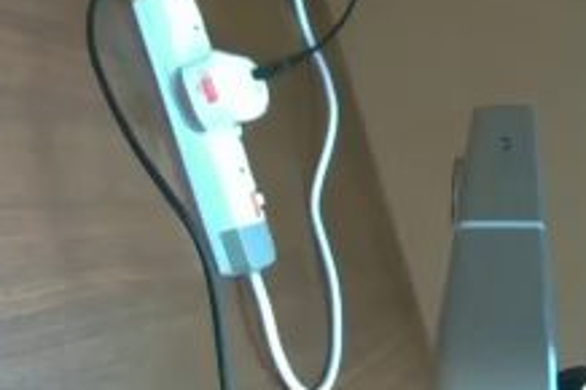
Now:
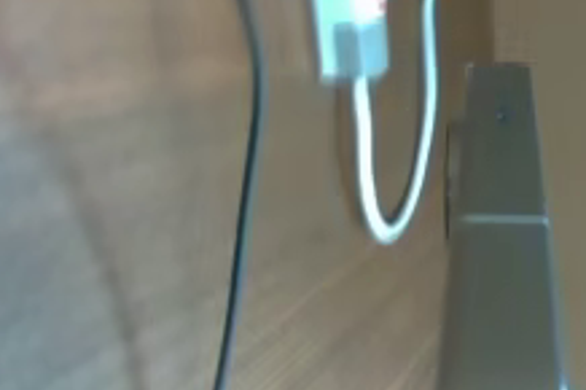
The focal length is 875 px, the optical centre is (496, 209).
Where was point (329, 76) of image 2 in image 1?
[225, 274]
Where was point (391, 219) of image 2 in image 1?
[314, 386]
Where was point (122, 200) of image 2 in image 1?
[58, 371]
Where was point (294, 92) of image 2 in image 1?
[197, 288]
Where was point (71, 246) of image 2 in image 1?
out of view
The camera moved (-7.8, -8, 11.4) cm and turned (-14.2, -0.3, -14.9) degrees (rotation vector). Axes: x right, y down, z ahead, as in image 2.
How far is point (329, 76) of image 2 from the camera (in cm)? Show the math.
Match in image 1: (225, 274)
Lens distortion: small
Without the rotation = (225, 274) rotated by (14.2, 0.3, 14.9) degrees = (245, -16)
Parallax in y = -16 − 76 = -92 px
Pixels from centre = -16 − 209 = -225 px
Depth = (focal length × move down − pixels from centre × move ahead) ÷ parallax = (875 × (-8) − (-225) × 11.4) ÷ (-92) = (-7000 − (-2565)) ÷ (-92) = -4435 ÷ (-92) = 48.2 cm
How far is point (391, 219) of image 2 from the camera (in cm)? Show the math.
Match in image 1: (314, 386)
Lens distortion: small
Without the rotation = (314, 386) rotated by (14.2, 0.3, 14.9) degrees = (310, 118)
Parallax in y = 118 − 219 = -101 px
Pixels from centre = 118 − 209 = -91 px
Depth = (focal length × move down − pixels from centre × move ahead) ÷ parallax = (875 × (-8) − (-91) × 11.4) ÷ (-101) = (-7000 − (-1037.4)) ÷ (-101) = -5962.6 ÷ (-101) = 59.0 cm
